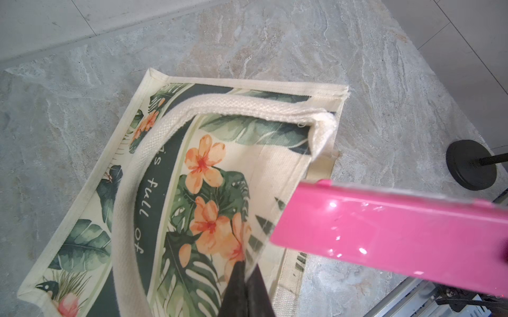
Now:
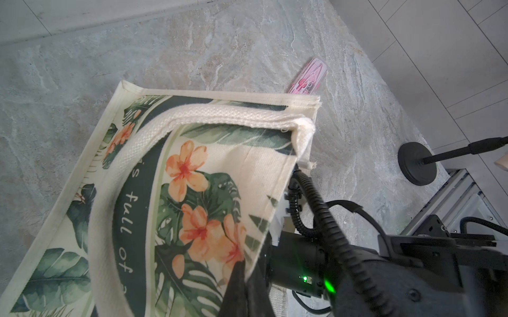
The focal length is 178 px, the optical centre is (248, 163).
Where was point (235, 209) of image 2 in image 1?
moved
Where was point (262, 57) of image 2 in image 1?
[292, 48]
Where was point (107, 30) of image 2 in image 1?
[143, 28]
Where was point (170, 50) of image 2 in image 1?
[200, 44]
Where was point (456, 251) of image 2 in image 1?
moved
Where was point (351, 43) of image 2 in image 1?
[392, 28]
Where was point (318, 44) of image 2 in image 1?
[354, 31]
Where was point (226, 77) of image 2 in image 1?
[254, 70]
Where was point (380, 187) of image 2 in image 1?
[423, 189]
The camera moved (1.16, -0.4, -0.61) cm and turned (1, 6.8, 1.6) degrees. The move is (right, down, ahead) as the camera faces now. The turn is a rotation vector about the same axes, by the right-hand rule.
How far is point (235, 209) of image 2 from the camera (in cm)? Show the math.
Same point in image 1: it moved, so can't triangulate
Estimated depth ≈ 10.9 cm
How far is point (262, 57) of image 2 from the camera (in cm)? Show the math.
Same point in image 1: (292, 48)
Lens distortion: small, but non-square pixels can throw off triangulation
Estimated depth ≈ 44.4 cm
